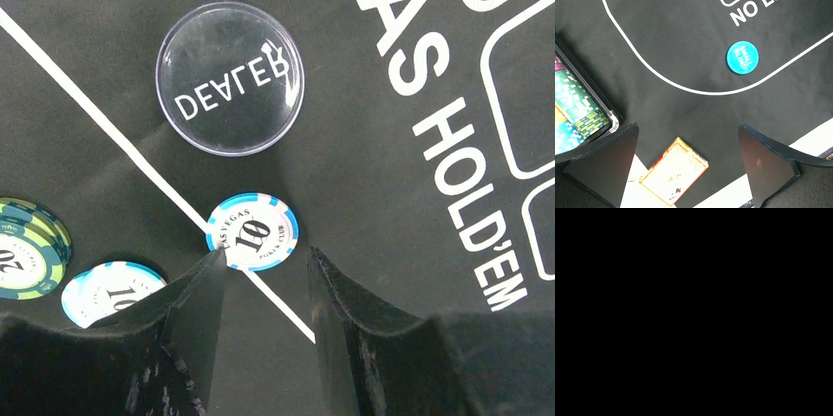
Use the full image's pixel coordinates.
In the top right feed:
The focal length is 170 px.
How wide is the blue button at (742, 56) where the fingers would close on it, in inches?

Around 2.0 in across.

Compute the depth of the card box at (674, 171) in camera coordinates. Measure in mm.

The camera is 262 mm from the card box at (674, 171).

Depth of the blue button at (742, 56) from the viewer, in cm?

Looks like 26.3 cm.

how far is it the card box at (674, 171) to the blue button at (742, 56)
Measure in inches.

It comes to 8.1 in.

